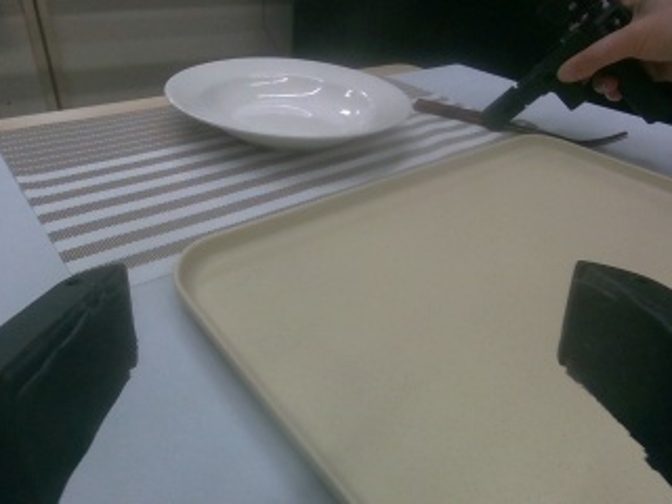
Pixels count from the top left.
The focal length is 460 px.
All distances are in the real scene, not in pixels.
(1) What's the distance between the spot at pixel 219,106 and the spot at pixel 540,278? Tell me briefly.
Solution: Approximately 29.9 cm.
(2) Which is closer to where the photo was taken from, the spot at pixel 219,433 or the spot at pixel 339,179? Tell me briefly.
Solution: the spot at pixel 219,433
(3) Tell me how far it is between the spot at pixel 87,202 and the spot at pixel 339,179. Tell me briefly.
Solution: Estimated: 17.4 cm.
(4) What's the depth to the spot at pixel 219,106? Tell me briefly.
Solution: Roughly 40.4 cm.
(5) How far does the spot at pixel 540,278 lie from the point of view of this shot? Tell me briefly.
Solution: 26.6 cm, roughly.
